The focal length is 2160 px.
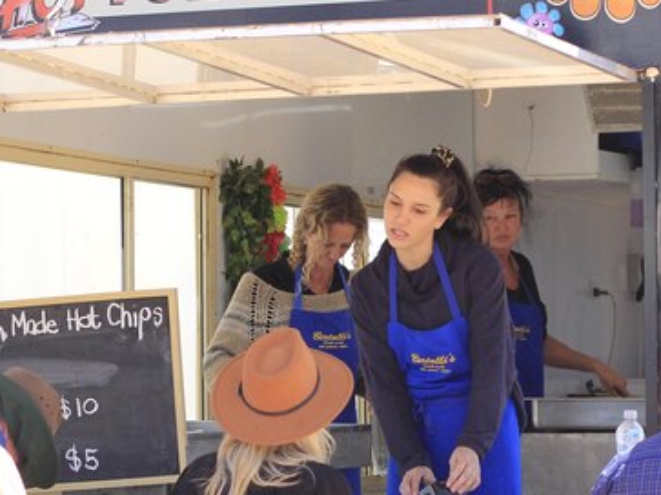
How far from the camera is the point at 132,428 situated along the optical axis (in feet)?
20.8

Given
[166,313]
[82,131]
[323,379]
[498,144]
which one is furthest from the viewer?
[498,144]

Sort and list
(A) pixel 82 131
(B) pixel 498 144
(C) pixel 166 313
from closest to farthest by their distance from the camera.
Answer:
(C) pixel 166 313
(A) pixel 82 131
(B) pixel 498 144

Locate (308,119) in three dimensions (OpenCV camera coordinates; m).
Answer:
(-0.09, -0.51, 8.67)

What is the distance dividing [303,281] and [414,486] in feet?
5.22

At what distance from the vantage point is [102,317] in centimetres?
647

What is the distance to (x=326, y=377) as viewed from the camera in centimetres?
484

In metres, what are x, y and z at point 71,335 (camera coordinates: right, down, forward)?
(-0.78, 0.27, 6.48)

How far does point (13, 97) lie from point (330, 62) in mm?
1075

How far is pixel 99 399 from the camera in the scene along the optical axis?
6381 mm

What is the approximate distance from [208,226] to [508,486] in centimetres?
285

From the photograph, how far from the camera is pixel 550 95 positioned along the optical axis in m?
8.74

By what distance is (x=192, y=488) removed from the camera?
477 cm

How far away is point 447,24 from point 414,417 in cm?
145

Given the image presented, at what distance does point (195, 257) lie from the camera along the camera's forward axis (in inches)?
326

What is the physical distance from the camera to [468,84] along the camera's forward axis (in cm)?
561

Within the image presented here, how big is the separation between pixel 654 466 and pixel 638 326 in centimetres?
464

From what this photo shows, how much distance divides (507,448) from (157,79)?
1.34 metres

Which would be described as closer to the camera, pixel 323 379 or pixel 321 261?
pixel 323 379

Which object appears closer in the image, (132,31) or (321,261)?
(132,31)

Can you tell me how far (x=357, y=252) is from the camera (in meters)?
7.84

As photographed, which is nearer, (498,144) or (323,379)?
(323,379)

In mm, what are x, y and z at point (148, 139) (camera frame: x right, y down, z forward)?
(-668, -397, 7942)
